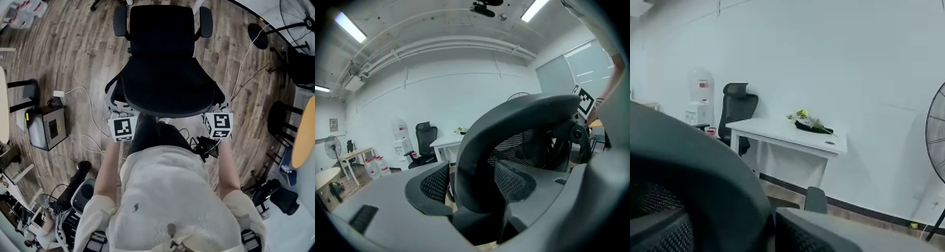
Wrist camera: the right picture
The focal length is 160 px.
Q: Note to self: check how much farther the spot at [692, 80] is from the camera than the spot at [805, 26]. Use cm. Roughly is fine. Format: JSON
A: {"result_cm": 29}
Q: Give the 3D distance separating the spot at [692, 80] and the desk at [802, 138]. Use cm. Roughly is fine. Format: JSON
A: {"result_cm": 176}
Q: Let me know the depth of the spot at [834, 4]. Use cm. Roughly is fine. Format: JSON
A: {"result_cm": 153}
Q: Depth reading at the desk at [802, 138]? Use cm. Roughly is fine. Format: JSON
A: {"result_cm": 129}
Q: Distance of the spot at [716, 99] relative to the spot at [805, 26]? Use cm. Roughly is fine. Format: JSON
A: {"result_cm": 153}
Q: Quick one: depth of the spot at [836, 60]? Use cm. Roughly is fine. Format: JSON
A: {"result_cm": 162}
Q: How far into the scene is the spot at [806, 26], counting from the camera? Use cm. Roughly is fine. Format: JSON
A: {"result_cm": 165}
